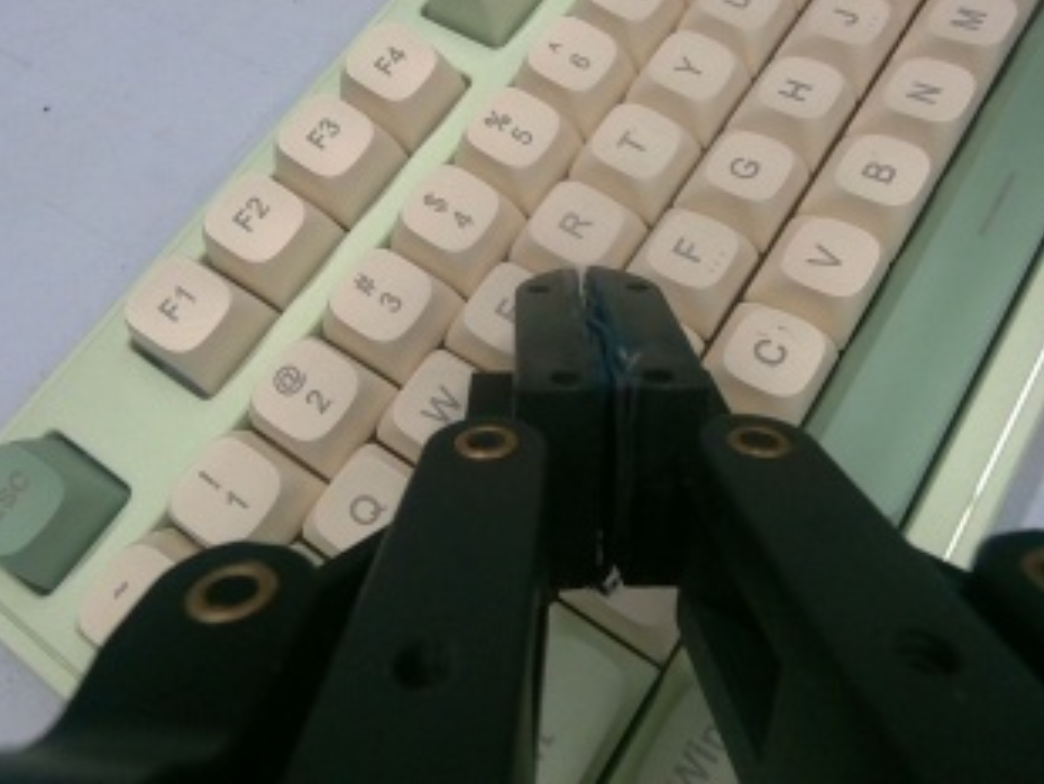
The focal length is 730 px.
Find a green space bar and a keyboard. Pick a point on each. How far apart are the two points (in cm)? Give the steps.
Green space bar: pixel (897, 388), depth: about 10.7 cm
Keyboard: pixel (857, 153), depth: about 12.1 cm
Gap in the image plane: about 3.9 cm
Depth gap = 12.1 - 10.7 = 1.4 cm
Straight-line distance = sqrt(gap in the image plane^2 + depth gap^2) = sqrt(3.9^2 + 1.4^2) = 4.1 cm
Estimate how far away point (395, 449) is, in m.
0.113
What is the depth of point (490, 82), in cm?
13.9
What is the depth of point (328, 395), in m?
0.112
